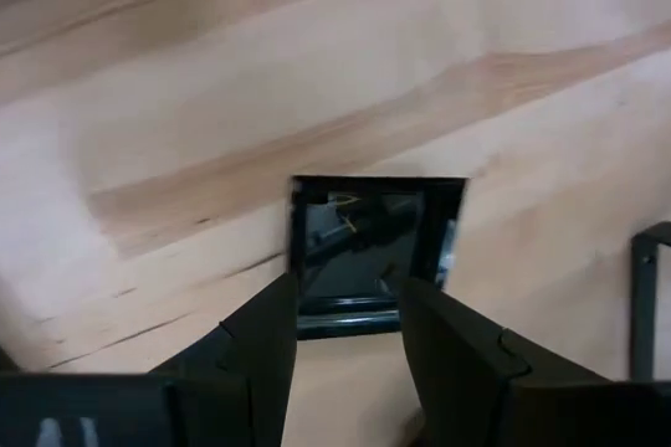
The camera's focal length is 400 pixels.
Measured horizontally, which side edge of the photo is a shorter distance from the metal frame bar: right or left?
right
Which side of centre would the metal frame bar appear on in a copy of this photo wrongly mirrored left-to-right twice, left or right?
right
